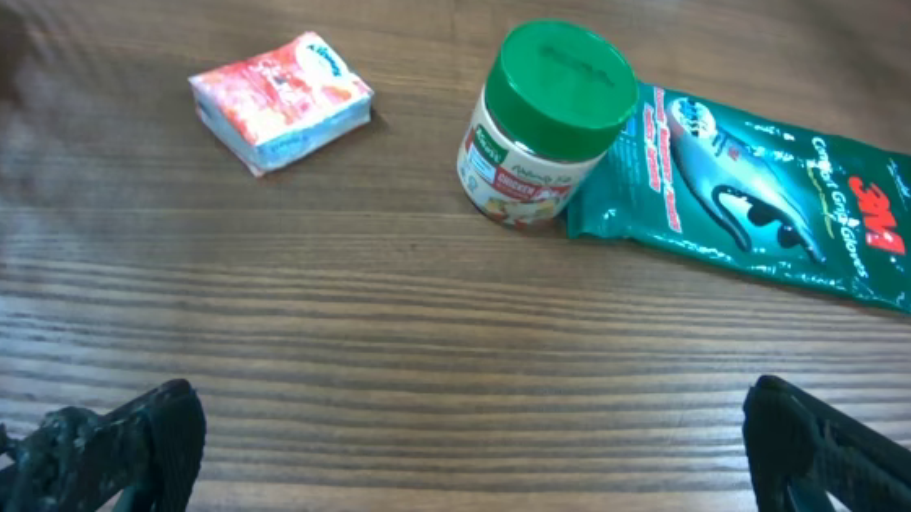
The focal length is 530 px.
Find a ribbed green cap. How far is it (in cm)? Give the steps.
Position in the image: (560, 83)
Endpoints: (499, 51), (621, 129)
Apparent size = √((621 − 499)² + (129 − 51)²) = 145 px
Real size ≈ 6.2 cm
Depth = focal length × real size ÷ apparent size = 530 × 6.2 ÷ 145 = 22.7 cm
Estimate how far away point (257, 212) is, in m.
0.250
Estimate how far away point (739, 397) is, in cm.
26.6
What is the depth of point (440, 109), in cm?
31.4
